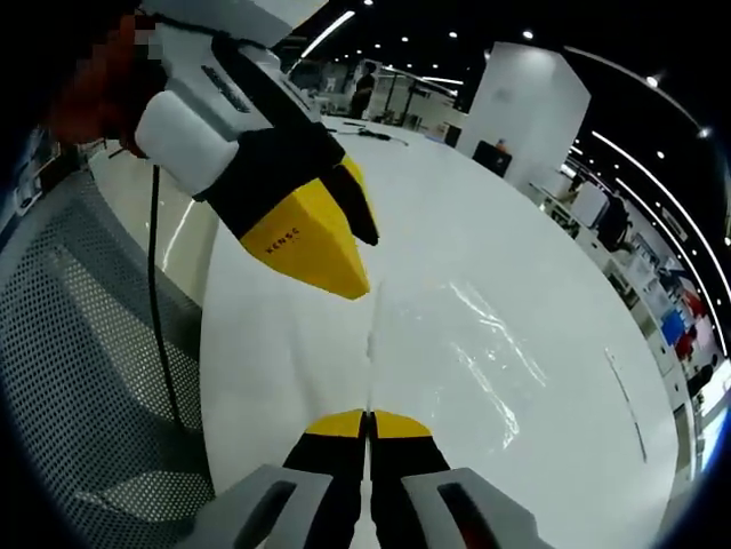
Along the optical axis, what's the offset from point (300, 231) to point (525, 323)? Roughly 0.197 m.
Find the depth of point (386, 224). Maybe 0.346 m.
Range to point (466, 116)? About 1.719 m from the camera.
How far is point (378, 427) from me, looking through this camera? Somewhere near 0.088 m.
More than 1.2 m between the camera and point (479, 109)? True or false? true
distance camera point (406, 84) Point (406, 84) sits about 3.616 m away.
